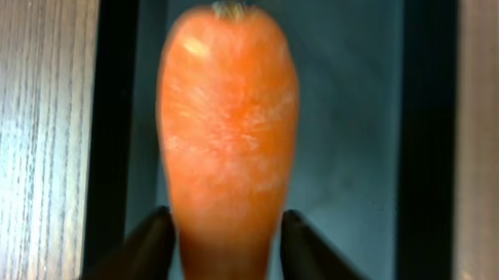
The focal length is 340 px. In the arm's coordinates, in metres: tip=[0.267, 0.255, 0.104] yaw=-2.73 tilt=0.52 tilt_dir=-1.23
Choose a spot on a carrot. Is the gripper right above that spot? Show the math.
Carrot: at (232, 197)
Going straight down, the gripper lands at: (224, 224)
Gap right in the image ≈ 0.002 m
Gap up in the image ≈ 0.010 m
Image right, in the arm's axes = (cos(yaw), sin(yaw)) = (cos(-2.73), sin(-2.73)) = (-0.916, -0.400)
Image up, in the arm's axes = (-sin(yaw), cos(yaw)) = (0.400, -0.916)
Move = gap right · image right + gap up · image up = 0.002 · (-0.916, -0.400) + 0.010 · (0.400, -0.916) = (0.002, -0.010) m
New position = tip + move = (0.267, 0.255) + (0.002, -0.010) = (0.269, 0.245) m
Distance to move = √(0.002² + (-0.010)²) = 0.010 m
Lined up (within 0.02 m)? 0.010 < 0.02, so yes
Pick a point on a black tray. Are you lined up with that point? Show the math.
Black tray: at (376, 4)
Going straight down, the gripper lands at: (224, 224)
Gap right in the image ≈ 0.099 m
Gap up in the image ≈ 0.106 m
Image right, in the arm's axes = (cos(yaw), sin(yaw)) = (cos(-2.73), sin(-2.73)) = (-0.916, -0.400)
Image up, in the arm's axes = (-sin(yaw), cos(yaw)) = (0.400, -0.916)
Move = gap right · image right + gap up · image up = 0.099 · (-0.916, -0.400) + 0.106 · (0.400, -0.916) = (-0.048, -0.137) m
New position = tip + move = (0.267, 0.255) + (-0.048, -0.137) = (0.219, 0.118) m
Distance to move = √((-0.048)² + (-0.137)²) = 0.145 m
Lined up (within 0.02 m)? 0.145 ≥ 0.02, so no
